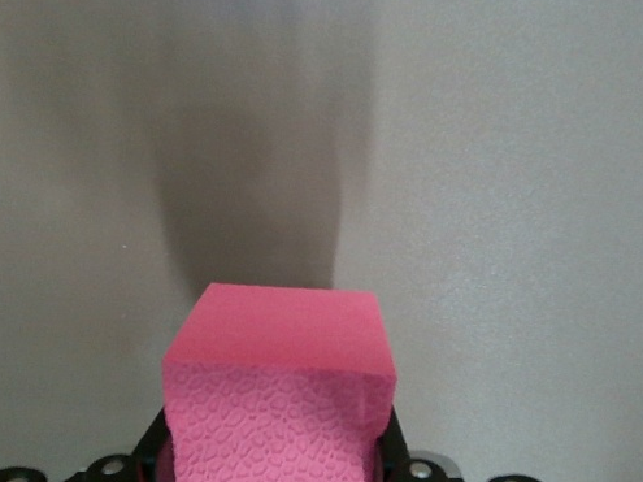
Q1. Estimate how far from the lens the point at 229,331 is.
(1) 0.140 metres
(2) 0.076 metres
(3) 0.256 metres
(4) 0.469 metres
A1. (1)

Q2. the depth at the red block at pixel 279,352?
(1) 0.131 metres
(2) 0.082 metres
(3) 0.208 metres
A2. (1)

Q3. The point at 181,94 closer than 0.4 metres to the lens?
(1) Yes
(2) No
A3. (1)

Q4. Give me the depth of the point at 635,177.
(1) 0.203 metres
(2) 0.950 metres
(3) 0.439 metres
(4) 0.094 metres
A4. (1)

Q5. How far away from the viewer does the point at 538,229 sit?
(1) 0.747 metres
(2) 0.492 metres
(3) 0.323 metres
(4) 0.213 metres
A5. (4)

Q6. What's the camera depth reading for the point at 37,266?
(1) 0.387 metres
(2) 0.142 metres
(3) 0.235 metres
A6. (3)

